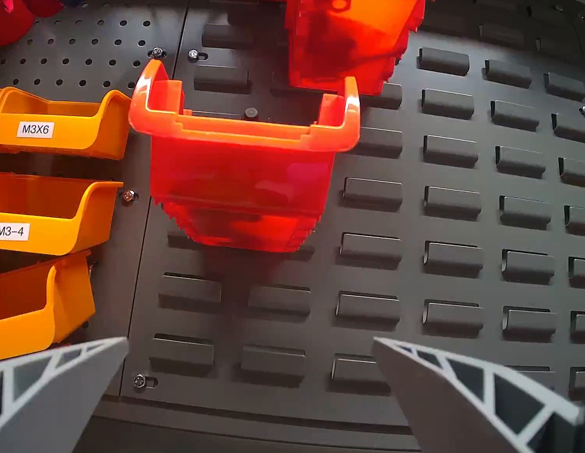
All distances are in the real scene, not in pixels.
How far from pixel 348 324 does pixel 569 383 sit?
0.694 feet

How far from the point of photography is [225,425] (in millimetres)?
282

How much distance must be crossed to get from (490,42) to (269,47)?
9.40 inches

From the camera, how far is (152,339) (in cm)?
28.8

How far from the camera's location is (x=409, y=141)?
1.168 feet

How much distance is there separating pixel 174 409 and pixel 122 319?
0.085 m

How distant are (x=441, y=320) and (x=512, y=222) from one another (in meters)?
0.116

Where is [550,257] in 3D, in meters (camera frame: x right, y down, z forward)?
(0.237, 0.027, 0.341)

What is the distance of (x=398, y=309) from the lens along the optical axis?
31.5 centimetres

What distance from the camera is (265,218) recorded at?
7.62 inches

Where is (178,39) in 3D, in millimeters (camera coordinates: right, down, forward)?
(-111, -189, 362)

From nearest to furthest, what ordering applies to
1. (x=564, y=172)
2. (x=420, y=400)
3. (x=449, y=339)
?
(x=420, y=400) < (x=449, y=339) < (x=564, y=172)

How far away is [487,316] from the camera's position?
1.057ft

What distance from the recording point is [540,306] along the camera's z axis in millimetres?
329

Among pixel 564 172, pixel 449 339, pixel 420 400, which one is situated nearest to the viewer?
pixel 420 400

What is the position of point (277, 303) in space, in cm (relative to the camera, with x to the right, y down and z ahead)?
(-1.0, 6.3, 30.6)

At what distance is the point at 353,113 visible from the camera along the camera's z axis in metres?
0.170

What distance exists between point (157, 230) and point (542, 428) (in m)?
0.296

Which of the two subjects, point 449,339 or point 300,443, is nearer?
point 300,443

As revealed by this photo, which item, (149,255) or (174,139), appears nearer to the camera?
(174,139)

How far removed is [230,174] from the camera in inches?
6.75

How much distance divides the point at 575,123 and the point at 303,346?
1.201 feet

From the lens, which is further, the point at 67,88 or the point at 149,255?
the point at 67,88
